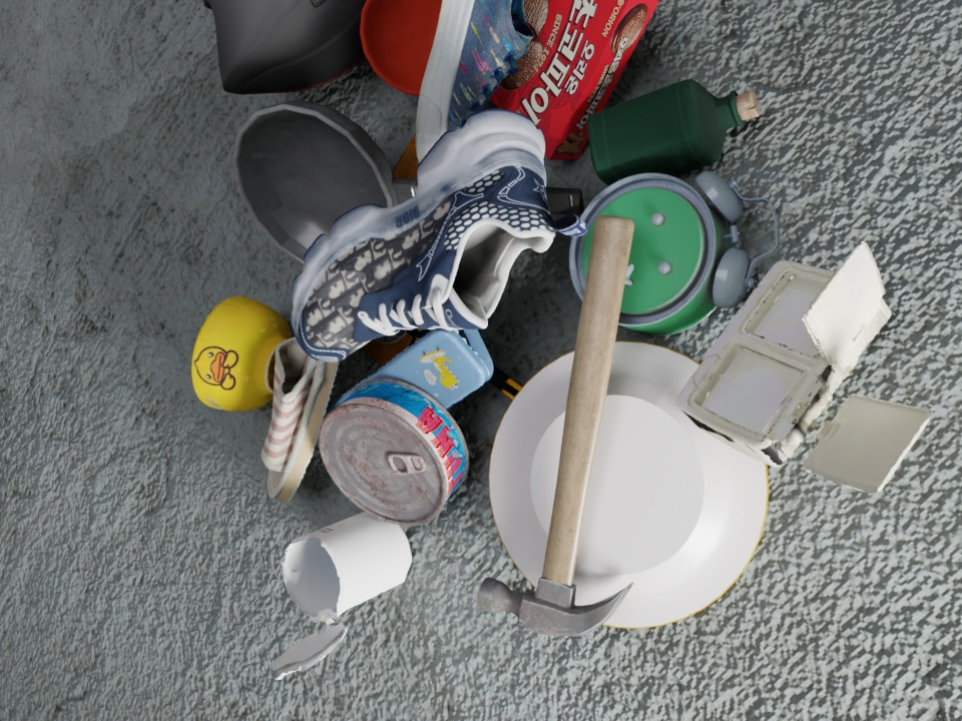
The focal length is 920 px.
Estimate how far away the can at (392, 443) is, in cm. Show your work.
Edge pixels: (328, 412), (442, 511)
Real size ≈ 13.3 cm
Size in pixels = √((442 − 328)² + (511 − 412)²) = 151 px
Depth = focal length × real size ÷ size in pixels = 920 × 13.3 ÷ 151 = 81.0 cm
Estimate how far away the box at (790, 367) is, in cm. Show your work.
Edge pixels: (867, 244), (732, 446)
Real size ≈ 16.4 cm
Size in pixels = √((867 − 732)² + (446 − 244)²) = 243 px
Depth = focal length × real size ÷ size in pixels = 920 × 16.4 ÷ 243 = 62.1 cm
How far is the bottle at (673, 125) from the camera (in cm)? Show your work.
Edge pixels: (591, 158), (758, 103)
Real size ≈ 14.3 cm
Size in pixels = √((758 − 591)² + (158 − 103)²) = 176 px
Depth = focal length × real size ÷ size in pixels = 920 × 14.3 ÷ 176 = 74.8 cm
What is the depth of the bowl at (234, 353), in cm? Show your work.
Edge pixels: (254, 299), (220, 409)
Real size ≈ 11.7 cm
Size in pixels = √((254 − 220)² + (409 − 299)²) = 115 px
Depth = focal length × real size ÷ size in pixels = 920 × 11.7 ÷ 115 = 93.6 cm
